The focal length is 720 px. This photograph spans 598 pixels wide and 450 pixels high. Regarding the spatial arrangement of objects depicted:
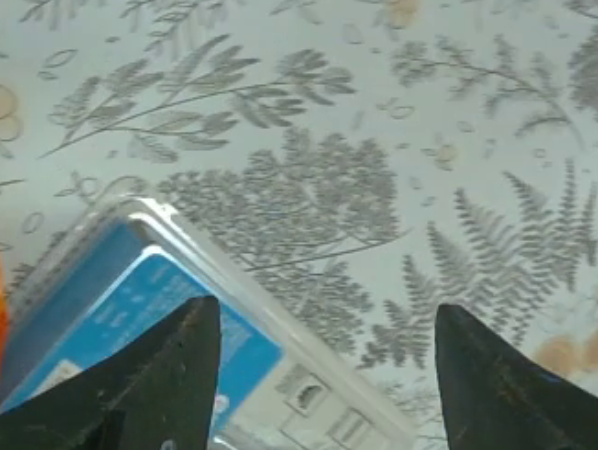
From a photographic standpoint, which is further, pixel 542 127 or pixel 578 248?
pixel 578 248

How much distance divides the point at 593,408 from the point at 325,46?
19.1 centimetres

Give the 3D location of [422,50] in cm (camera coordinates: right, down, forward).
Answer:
(4.8, -6.8, 27.9)

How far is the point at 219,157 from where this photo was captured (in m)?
0.248

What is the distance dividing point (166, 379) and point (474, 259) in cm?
24.7

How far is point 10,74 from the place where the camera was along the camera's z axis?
0.207 meters

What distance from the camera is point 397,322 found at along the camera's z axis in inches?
12.44

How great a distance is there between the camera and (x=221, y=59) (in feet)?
0.780

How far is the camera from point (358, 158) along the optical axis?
279 millimetres

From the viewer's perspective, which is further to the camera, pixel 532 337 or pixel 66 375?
pixel 532 337

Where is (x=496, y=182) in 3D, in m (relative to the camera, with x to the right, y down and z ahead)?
(0.090, -0.019, 0.323)

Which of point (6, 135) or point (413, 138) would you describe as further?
point (413, 138)

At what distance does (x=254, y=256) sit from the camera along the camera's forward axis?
0.267m

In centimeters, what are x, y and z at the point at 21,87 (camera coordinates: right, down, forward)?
(-7.9, -3.9, 20.9)

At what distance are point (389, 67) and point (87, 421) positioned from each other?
214 millimetres

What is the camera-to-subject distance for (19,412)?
0.293 feet

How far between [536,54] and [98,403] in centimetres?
27.4

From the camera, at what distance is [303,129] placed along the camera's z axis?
0.262 meters

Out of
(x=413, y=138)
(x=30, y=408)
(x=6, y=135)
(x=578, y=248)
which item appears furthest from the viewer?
(x=578, y=248)

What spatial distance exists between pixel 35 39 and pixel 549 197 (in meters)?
0.243

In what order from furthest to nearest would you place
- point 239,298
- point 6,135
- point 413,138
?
point 413,138 > point 239,298 > point 6,135

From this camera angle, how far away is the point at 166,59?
0.750ft

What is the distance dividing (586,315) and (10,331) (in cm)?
30.0
